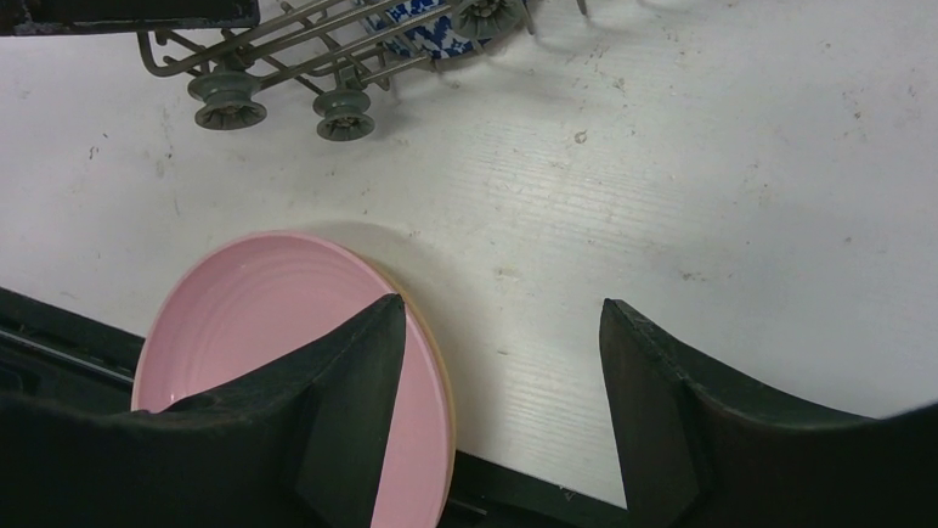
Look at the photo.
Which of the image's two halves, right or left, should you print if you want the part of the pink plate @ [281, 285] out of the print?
right
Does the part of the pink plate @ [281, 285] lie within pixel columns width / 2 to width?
no
